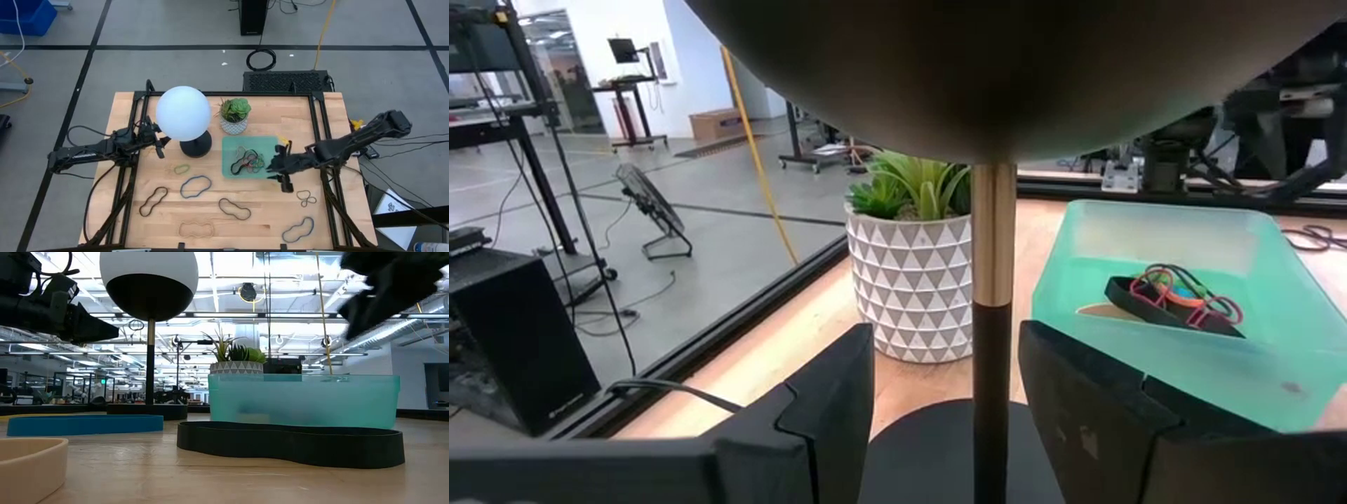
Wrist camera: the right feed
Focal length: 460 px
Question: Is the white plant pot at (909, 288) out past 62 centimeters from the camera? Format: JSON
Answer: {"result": false}

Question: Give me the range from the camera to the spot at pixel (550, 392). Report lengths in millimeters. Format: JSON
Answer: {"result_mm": 1526}

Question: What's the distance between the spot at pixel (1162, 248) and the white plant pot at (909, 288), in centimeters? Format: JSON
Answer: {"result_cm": 31.7}

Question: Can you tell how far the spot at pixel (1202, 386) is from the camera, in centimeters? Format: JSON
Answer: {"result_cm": 29.1}

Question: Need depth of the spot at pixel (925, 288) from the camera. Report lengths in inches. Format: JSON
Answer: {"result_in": 14.0}

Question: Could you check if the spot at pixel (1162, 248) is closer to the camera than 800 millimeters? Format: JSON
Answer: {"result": true}

